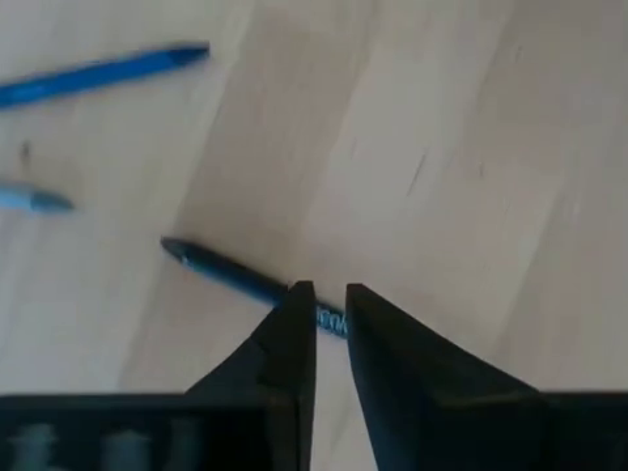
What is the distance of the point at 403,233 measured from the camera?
0.558 feet

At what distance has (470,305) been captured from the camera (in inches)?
6.88

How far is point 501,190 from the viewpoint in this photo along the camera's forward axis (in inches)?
6.83

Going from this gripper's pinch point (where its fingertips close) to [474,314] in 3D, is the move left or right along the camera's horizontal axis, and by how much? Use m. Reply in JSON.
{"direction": "right", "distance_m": 0.061}

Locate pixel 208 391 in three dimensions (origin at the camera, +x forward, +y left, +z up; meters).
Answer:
(0.057, 0.014, -0.021)

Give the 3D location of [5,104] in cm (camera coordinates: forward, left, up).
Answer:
(14.8, 11.3, 4.8)

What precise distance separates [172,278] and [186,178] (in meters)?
0.039

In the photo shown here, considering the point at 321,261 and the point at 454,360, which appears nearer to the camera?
the point at 454,360

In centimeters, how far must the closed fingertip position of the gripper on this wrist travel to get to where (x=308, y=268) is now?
5.8

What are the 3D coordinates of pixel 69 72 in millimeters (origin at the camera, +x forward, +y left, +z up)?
(150, 90, 60)

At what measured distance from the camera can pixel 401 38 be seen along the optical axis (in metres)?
0.166

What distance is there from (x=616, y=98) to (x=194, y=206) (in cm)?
17.3

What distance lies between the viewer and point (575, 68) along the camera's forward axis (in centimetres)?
17.4

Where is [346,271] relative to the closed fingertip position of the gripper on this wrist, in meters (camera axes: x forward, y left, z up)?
(0.059, -0.009, 0.005)

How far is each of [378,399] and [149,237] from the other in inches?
4.45

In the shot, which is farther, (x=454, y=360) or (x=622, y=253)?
(x=622, y=253)

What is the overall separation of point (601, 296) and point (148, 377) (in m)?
0.186

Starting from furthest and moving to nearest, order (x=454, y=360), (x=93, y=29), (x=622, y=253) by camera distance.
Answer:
(x=622, y=253) → (x=93, y=29) → (x=454, y=360)

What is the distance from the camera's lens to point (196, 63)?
0.158 m

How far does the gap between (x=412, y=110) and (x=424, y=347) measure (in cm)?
11.7

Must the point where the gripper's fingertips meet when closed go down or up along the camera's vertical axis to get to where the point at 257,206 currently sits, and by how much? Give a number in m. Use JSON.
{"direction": "up", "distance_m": 0.030}

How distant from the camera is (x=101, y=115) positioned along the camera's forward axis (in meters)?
0.156

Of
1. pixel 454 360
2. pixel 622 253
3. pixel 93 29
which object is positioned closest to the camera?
pixel 454 360

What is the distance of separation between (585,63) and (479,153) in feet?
0.183

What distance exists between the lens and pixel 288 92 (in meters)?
0.163

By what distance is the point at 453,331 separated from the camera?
0.573 ft
